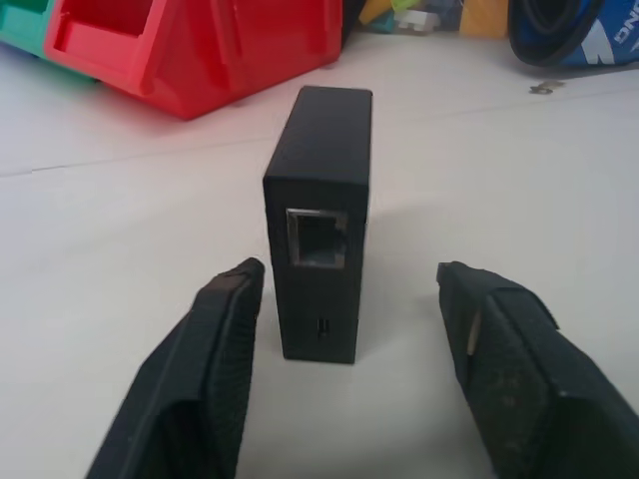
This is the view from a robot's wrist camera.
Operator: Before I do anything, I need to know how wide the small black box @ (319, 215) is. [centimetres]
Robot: Around 2.0 centimetres
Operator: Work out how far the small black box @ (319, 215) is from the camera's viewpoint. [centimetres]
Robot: Around 7.8 centimetres
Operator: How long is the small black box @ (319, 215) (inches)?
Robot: Around 2.9 inches
